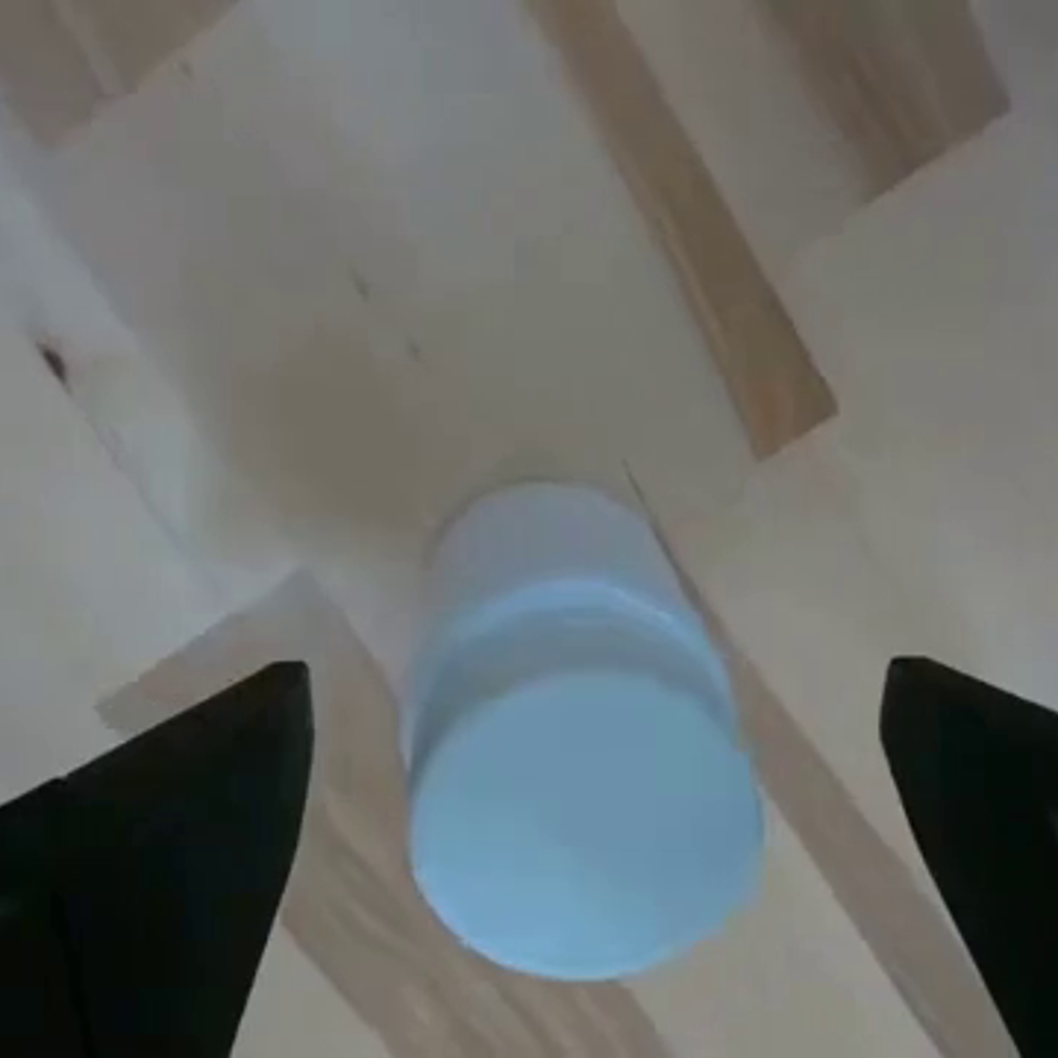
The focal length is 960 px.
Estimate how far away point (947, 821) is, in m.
0.093
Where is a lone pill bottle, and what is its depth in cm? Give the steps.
Position in the image: (577, 730)
Edges: (407, 738), (739, 723)
Size in pixels = √((739 - 407)² + (738 - 723)²) = 332 px
Actual size ≈ 3.3 cm
Distance = focal length × actual size / size in pixels = 960 × 3.3 / 332 = 9.5 cm
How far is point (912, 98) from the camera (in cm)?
13.9
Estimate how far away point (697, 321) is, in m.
0.148
